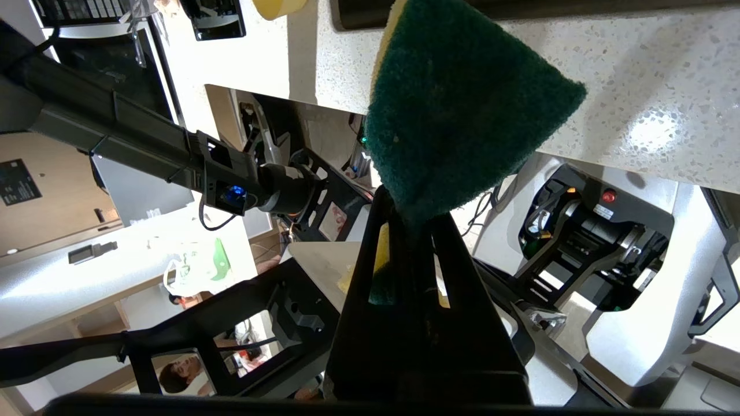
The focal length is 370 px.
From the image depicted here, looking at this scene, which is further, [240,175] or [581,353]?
[581,353]

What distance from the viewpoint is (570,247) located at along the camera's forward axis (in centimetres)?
96.5

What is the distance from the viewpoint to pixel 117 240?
3007 mm

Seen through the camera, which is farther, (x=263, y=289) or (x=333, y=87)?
(x=333, y=87)

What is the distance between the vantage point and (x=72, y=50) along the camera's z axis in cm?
106.5

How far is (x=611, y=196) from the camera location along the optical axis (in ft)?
2.81

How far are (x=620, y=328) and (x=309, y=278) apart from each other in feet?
3.15

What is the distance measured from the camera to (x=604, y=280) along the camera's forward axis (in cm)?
104.6

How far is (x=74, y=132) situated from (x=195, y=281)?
1.34 m

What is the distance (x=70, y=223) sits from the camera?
283.9 centimetres

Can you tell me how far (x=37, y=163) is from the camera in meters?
2.59

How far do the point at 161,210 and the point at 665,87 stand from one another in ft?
6.23

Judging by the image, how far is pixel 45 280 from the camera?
2.73 metres

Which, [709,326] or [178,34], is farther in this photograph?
[178,34]

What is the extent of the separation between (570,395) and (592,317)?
769mm

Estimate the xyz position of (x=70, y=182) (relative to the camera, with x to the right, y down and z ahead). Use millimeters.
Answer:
(-2226, -184, 2748)

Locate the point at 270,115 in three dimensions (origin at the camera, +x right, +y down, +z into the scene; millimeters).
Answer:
(-626, -570, 2323)

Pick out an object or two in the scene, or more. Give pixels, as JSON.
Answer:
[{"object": "sponge", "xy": [456, 116]}]
